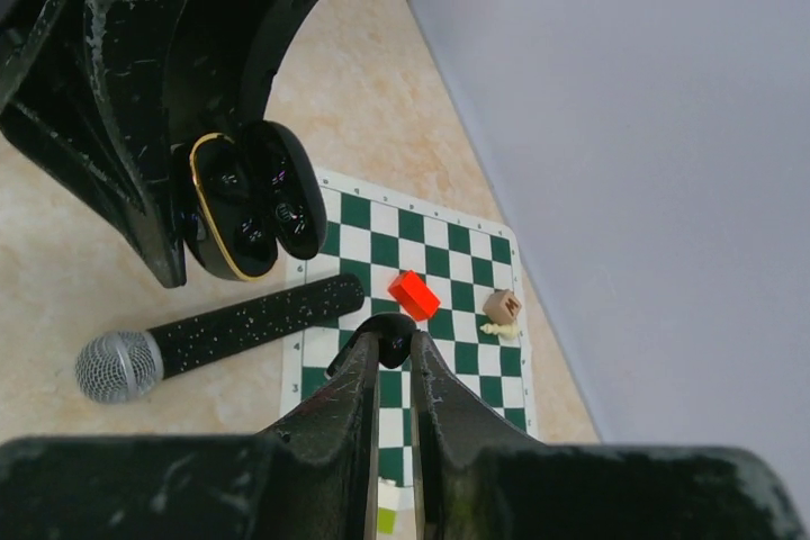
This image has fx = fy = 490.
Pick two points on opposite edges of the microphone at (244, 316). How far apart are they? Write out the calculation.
Physical span ≈ 23.0 cm
Endpoints: (78, 383), (352, 274)
Apparent span = sqrt((352 - 78)^2 + (383 - 274)^2) = 295 px
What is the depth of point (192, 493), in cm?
3.2
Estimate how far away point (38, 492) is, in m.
0.03
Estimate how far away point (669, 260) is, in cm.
57.0
